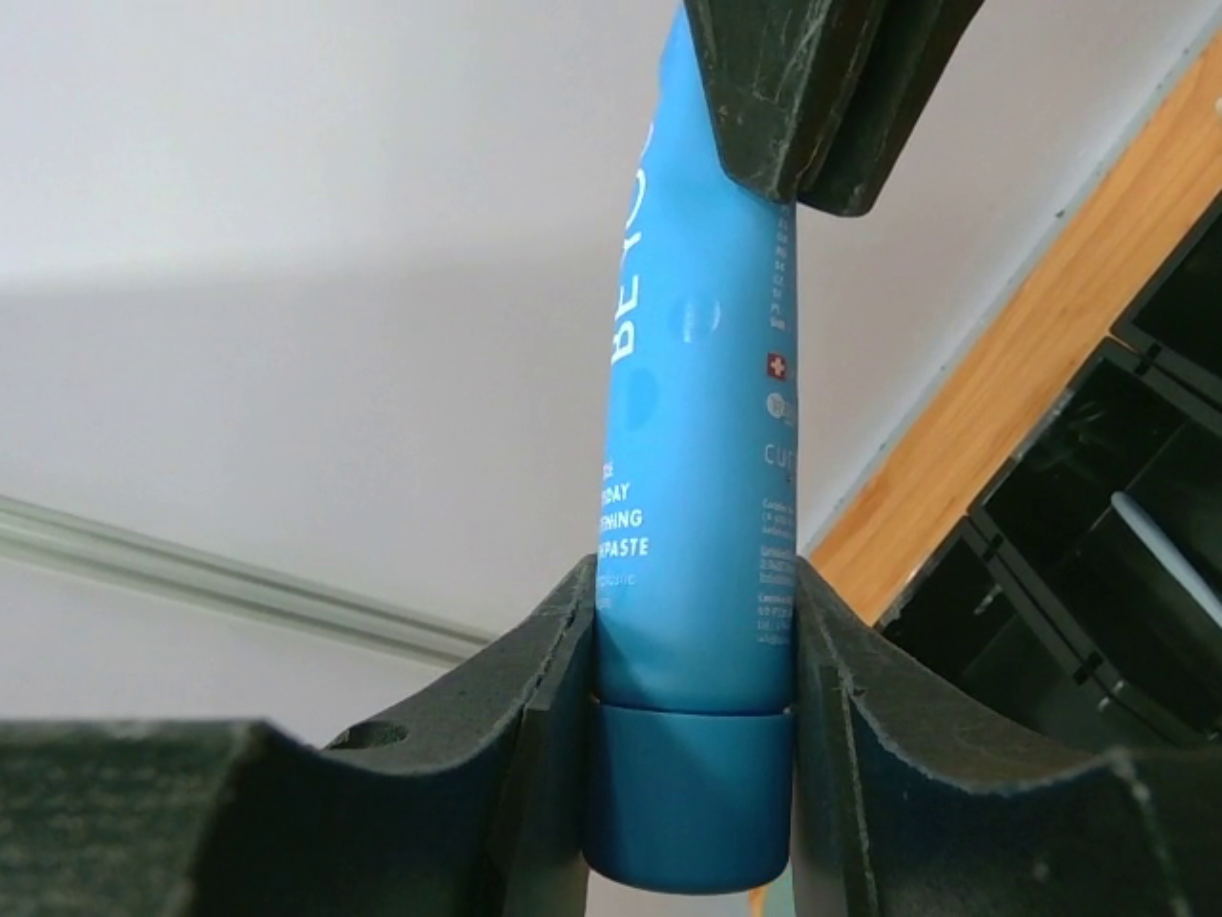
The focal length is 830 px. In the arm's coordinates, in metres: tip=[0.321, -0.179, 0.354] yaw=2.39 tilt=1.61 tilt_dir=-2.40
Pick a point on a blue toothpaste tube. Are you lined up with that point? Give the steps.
Blue toothpaste tube: pixel (690, 772)
Spot straight below the gripper: right of the picture
Error right in the picture ~ 0.017 m (as if seen from straight overhead; perspective puts the point's pixel left of the landing spot)
Error up in the picture ~ -0.047 m
Picture right, in the arm's axes = (cos(yaw), sin(yaw)) = (cos(2.39), sin(2.39)) = (-0.731, 0.683)
Picture up, in the arm's axes = (-sin(yaw), cos(yaw)) = (-0.683, -0.731)
Move = error right * picture right + error up * picture up = 0.017 * (-0.731, 0.683) + (-0.047) * (-0.683, -0.731) = (0.020, 0.046) m
Target = tip + move = (0.321, -0.179) + (0.020, 0.046) = (0.341, -0.133) m
Length of the move = sqrt(0.020**2 + 0.046**2) = 0.050 m
Lined up (within 0.02 m)? 0.050 >= 0.02, so no
